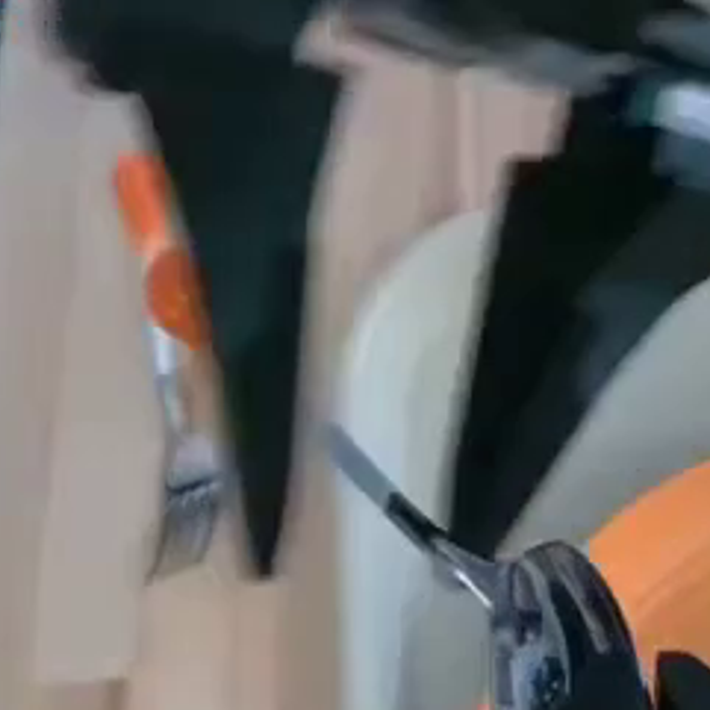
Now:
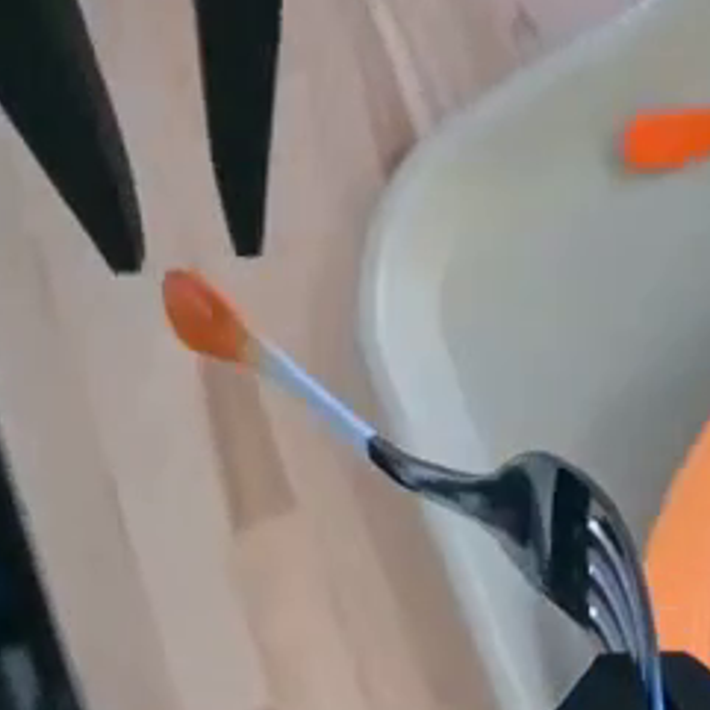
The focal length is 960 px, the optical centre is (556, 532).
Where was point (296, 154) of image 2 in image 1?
[347, 197]
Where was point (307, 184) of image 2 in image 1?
[348, 223]
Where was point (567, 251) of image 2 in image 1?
hidden
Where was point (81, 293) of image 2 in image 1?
[99, 245]
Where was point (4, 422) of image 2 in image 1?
out of view
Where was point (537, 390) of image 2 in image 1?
hidden
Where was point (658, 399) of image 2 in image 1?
[596, 490]
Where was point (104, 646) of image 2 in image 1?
out of view
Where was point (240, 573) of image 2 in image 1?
[148, 535]
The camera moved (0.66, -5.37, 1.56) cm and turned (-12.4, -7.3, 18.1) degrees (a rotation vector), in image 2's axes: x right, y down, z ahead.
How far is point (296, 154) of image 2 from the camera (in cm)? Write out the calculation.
Same point in image 1: (347, 197)
Lens distortion: small
Corrected for the turn = (347, 197) rotated by (12.4, 7.3, -18.1) degrees = (323, 30)
Disparity in y = 30 - 154 = -124 px
Pixels from centre = 30 - 532 = -502 px
Depth = (focal length * move down - pixels from centre * move ahead) / disparity = (960 * (-5.37) - (-502) * 1.56) / (-124) = (-5155.2 - (-783.12)) / (-124) = -4372.08 / (-124) = 35.3 cm
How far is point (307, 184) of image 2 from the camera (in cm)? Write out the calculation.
Same point in image 1: (348, 223)
Lens distortion: small
Corrected for the turn = (348, 223) rotated by (12.4, 7.3, -18.1) degrees = (334, 58)
Disparity in y = 58 - 184 = -126 px
Pixels from centre = 58 - 532 = -474 px
Depth = (focal length * move down - pixels from centre * move ahead) / disparity = (960 * (-5.37) - (-474) * 1.56) / (-126) = (-5155.2 - (-739.44)) / (-126) = -4415.76 / (-126) = 35.0 cm
